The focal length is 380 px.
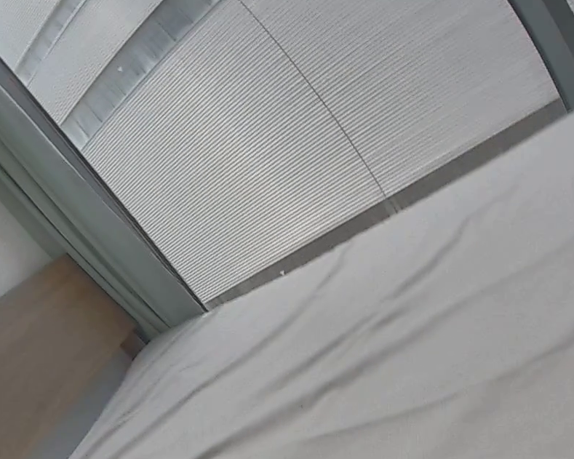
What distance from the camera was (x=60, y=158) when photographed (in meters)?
1.121

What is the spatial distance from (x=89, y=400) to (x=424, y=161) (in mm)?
1242

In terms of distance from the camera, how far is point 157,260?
1254mm

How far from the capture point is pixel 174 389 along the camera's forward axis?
32.03 inches

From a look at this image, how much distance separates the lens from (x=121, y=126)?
1.214 meters

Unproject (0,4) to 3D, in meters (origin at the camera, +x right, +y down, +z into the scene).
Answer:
(-1.005, -0.945, 1.107)

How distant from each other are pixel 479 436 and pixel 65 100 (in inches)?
58.18

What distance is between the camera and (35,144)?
1.079 metres

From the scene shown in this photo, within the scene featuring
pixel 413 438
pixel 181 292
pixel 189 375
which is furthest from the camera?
pixel 181 292

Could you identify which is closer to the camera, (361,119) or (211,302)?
(361,119)

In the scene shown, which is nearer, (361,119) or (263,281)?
(361,119)

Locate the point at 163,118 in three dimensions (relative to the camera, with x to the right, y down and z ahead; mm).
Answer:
(-383, -371, 1187)

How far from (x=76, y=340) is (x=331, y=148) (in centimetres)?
100.4

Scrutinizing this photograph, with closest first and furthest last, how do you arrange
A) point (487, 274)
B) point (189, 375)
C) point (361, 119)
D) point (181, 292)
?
point (487, 274), point (189, 375), point (361, 119), point (181, 292)

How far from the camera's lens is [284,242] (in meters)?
1.249

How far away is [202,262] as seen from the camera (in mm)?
1311

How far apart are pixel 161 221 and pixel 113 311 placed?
1.252 feet

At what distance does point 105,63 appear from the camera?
1.153 m

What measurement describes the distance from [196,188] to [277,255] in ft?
1.140

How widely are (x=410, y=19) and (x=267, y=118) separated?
1.611 feet

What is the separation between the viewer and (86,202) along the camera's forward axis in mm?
1143

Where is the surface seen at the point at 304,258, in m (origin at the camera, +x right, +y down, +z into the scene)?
(0.058, 0.093, 1.261)

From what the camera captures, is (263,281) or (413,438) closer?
(413,438)
